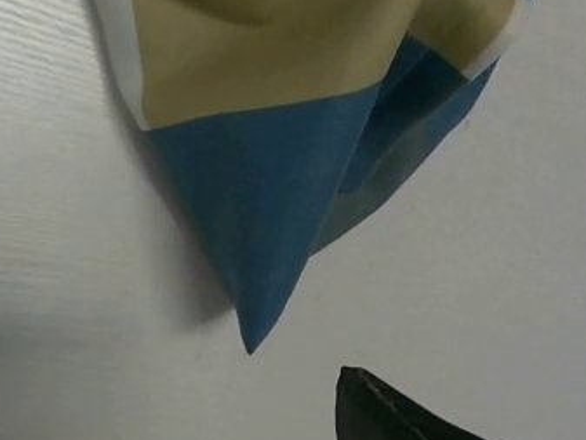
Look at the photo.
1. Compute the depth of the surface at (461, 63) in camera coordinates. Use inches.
10.4 in
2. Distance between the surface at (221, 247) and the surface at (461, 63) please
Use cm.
11.0 cm
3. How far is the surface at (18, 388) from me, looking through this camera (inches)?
10.7 in
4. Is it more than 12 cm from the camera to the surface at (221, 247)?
Yes
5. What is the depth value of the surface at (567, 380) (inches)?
19.2 in
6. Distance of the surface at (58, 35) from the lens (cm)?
25.9 cm
